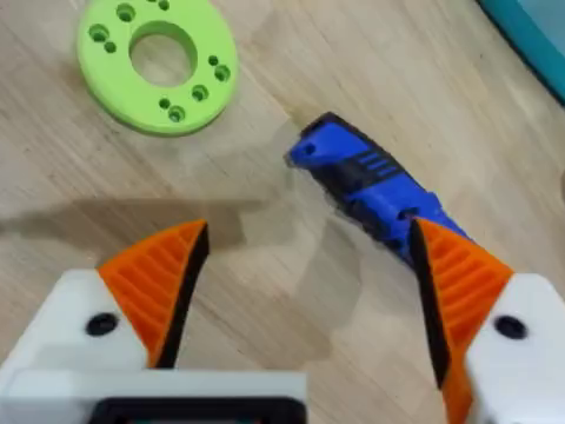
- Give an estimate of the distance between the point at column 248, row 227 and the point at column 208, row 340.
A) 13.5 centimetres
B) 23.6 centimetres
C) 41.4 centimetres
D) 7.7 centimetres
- D
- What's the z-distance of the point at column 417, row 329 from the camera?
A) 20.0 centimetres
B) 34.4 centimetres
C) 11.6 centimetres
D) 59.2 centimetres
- B
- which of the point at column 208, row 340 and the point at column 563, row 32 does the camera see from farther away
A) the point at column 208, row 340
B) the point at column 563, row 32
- B
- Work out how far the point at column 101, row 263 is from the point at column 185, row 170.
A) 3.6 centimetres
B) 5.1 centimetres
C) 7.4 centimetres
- C
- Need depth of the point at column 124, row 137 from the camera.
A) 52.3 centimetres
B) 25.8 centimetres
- B
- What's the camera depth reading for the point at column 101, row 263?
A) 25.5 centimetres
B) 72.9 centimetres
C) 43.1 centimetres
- A
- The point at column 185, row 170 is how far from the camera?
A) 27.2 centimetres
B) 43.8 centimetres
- A
